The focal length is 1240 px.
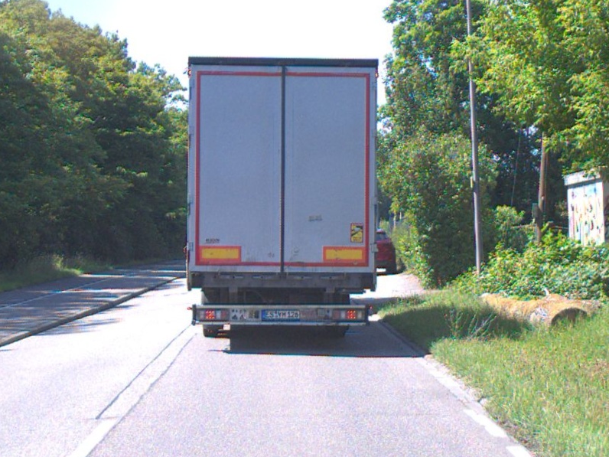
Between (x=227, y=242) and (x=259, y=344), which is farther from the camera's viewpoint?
(x=259, y=344)

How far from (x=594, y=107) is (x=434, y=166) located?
52.6 ft

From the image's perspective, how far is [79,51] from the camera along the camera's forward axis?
196ft

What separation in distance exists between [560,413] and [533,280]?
11621mm

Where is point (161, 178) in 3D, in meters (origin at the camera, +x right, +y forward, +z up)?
(-9.17, 79.26, 3.04)

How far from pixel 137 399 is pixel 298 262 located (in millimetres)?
4925

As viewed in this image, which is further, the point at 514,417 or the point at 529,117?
the point at 529,117

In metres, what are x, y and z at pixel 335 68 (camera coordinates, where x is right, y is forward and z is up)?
(0.40, 16.15, 1.99)

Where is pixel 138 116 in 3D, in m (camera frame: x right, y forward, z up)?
(-9.21, 68.32, 5.90)

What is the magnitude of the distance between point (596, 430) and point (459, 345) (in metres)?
6.60

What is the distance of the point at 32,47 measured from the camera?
48.6 m

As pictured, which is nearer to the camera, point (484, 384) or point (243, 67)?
point (484, 384)

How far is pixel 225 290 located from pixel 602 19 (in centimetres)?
617

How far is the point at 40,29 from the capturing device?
5857cm

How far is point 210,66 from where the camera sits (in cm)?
1612

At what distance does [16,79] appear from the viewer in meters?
45.0

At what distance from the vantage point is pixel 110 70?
7036cm

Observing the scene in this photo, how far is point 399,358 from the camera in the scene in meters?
15.7

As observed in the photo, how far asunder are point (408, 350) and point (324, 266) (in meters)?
1.66

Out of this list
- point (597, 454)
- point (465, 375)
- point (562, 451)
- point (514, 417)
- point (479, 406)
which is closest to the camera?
point (597, 454)

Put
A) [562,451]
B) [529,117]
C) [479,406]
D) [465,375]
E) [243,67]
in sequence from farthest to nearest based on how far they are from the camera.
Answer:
1. [529,117]
2. [243,67]
3. [465,375]
4. [479,406]
5. [562,451]

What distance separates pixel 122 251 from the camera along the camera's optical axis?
72.9 meters

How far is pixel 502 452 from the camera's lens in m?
8.65
